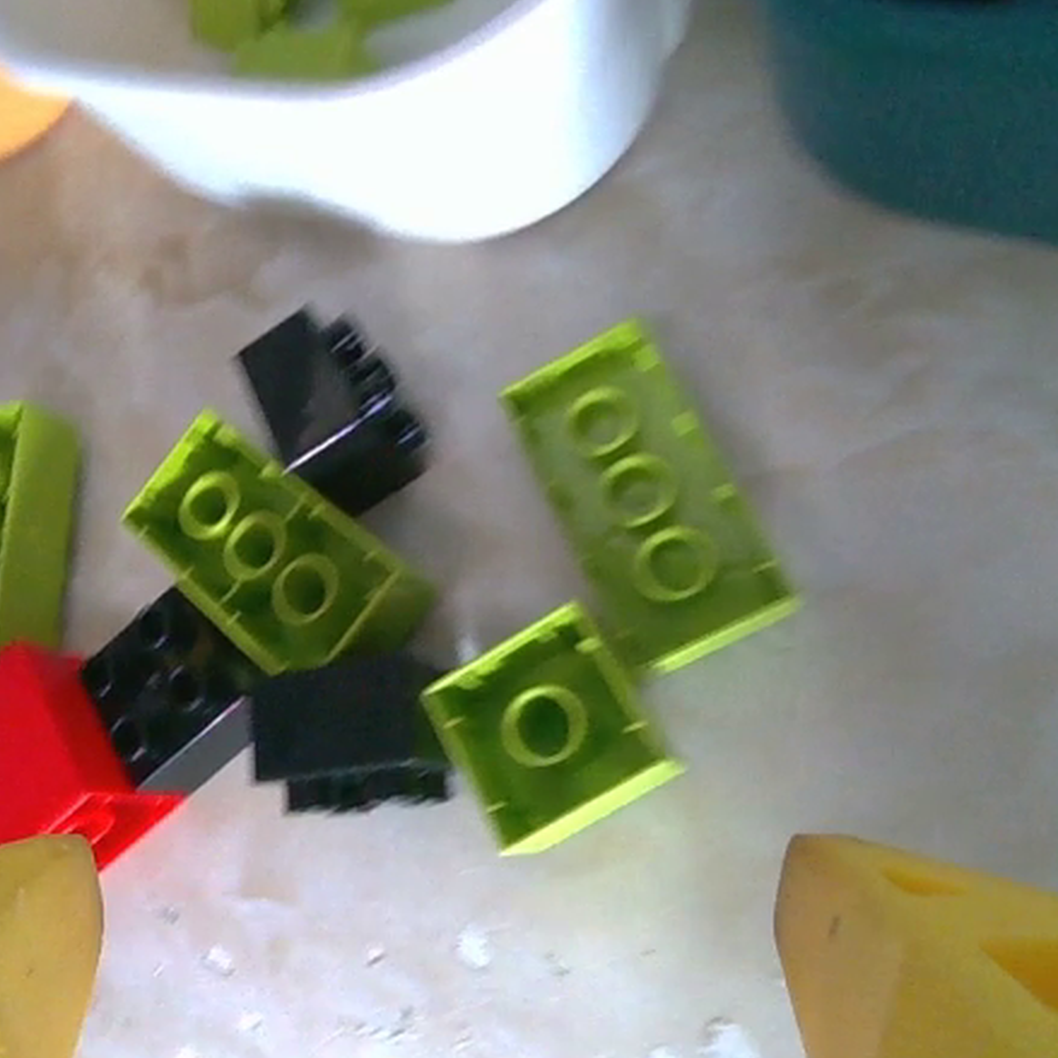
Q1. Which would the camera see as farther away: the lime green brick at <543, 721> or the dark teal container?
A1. The lime green brick lies farther out.

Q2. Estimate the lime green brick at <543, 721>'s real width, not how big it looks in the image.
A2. Approximately 3.2 cm.

